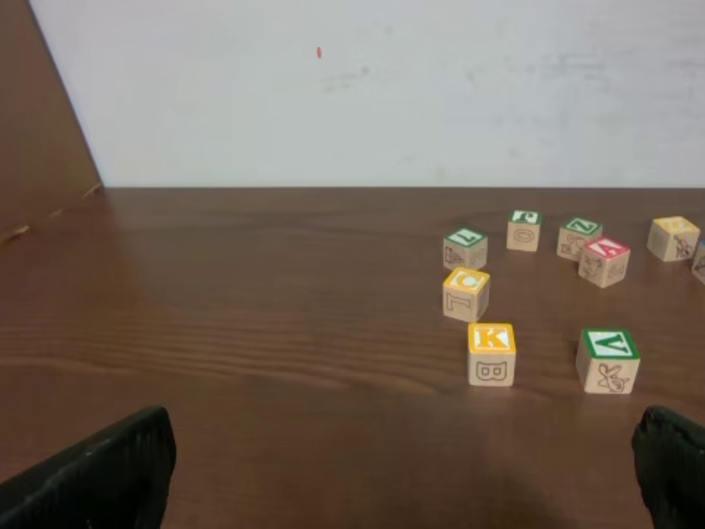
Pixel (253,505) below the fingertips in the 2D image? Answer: Yes.
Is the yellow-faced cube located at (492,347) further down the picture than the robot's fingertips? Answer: No.
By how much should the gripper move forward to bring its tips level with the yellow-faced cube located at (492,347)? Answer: Looks like 7.3 in.
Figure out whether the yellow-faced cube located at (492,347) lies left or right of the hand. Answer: Pretty sure it's right.
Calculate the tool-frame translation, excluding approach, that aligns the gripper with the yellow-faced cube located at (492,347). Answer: Go 2.4 in right and 4.4 in down.
